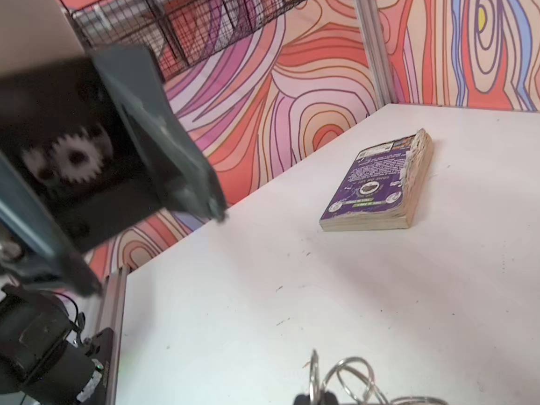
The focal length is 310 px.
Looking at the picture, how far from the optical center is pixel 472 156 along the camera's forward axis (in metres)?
0.439

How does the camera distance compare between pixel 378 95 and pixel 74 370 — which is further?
pixel 378 95

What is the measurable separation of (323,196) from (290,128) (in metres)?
0.259

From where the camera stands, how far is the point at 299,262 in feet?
1.426

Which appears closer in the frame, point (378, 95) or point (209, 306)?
point (209, 306)

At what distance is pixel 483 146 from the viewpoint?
1.465ft

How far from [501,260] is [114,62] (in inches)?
13.36

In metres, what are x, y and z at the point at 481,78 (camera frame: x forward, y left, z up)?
(0.553, -0.392, 0.214)

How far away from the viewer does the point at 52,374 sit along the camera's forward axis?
37.7 cm

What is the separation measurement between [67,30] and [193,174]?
95 mm

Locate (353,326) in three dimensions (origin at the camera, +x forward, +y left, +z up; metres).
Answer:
(0.306, -0.087, -0.120)

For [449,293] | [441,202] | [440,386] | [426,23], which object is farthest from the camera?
[426,23]

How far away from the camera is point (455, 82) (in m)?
0.607

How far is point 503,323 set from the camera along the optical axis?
0.234 meters

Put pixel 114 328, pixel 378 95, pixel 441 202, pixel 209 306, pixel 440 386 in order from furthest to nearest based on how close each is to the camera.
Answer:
pixel 378 95 > pixel 114 328 > pixel 209 306 > pixel 441 202 > pixel 440 386

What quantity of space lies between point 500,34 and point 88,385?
77.5 centimetres

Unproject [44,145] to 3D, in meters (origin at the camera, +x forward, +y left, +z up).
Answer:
(0.138, 0.086, 0.020)

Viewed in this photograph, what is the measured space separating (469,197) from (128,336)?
516 millimetres

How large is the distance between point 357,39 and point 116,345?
75.7 centimetres

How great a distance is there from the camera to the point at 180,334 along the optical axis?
432 mm

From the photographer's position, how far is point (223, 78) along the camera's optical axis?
68.7 centimetres

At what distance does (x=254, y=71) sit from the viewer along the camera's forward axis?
0.702 meters

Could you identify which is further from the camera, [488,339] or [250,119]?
[250,119]
